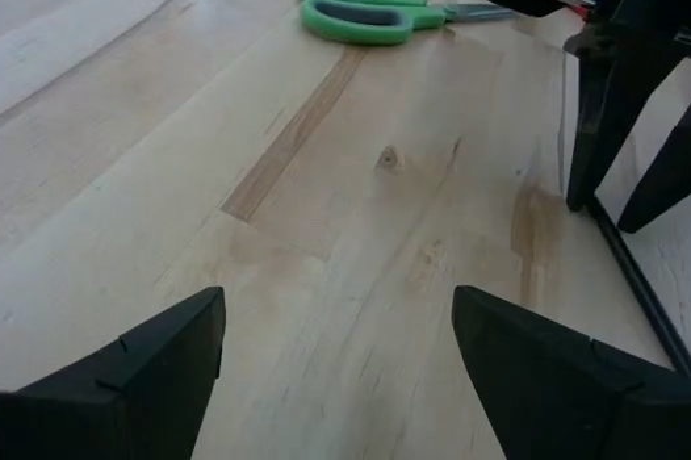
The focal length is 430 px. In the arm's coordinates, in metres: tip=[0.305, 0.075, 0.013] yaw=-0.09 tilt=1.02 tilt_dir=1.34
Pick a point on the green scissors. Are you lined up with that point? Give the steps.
Green scissors: at (359, 15)
Going straight down, the gripper lands at: (314, 348)
Gap right in the picture: about 0.029 m
Gap up in the picture: about 0.208 m
Picture right, in the arm's axes = (cos(yaw), sin(yaw)) = (cos(-0.09), sin(-0.09)) = (0.996, -0.090)
Picture up, in the arm's axes = (-sin(yaw), cos(yaw)) = (0.090, 0.996)
Move = gap right * picture right + gap up * picture up = 0.029 * (0.996, -0.090) + 0.208 * (0.090, 0.996) = (0.048, 0.205) m
New position = tip + move = (0.305, 0.075) + (0.048, 0.205) = (0.353, 0.280) m
Length of the move = sqrt(0.048^2 + 0.205^2) = 0.211 m
Lined up (within 0.02 m)? 0.211 >= 0.02, so no
